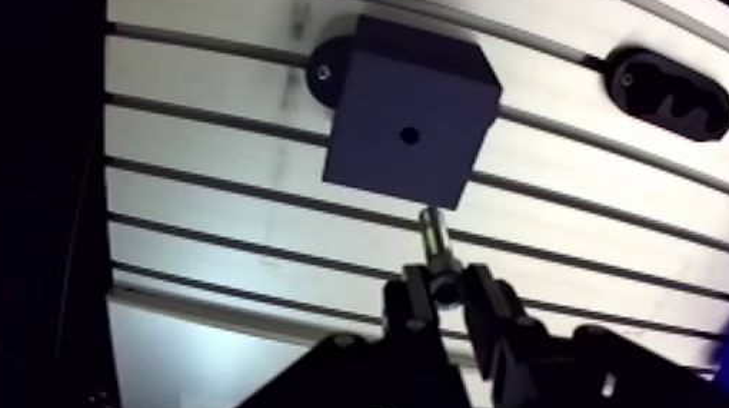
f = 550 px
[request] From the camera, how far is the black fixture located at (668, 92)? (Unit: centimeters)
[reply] 29.0
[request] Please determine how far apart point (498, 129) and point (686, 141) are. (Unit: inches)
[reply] 5.7
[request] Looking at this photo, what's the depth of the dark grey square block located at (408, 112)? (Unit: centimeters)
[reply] 26.4
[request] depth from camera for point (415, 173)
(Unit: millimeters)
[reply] 283
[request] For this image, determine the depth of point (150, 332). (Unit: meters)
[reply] 0.444
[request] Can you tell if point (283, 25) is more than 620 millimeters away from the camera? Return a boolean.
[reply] false
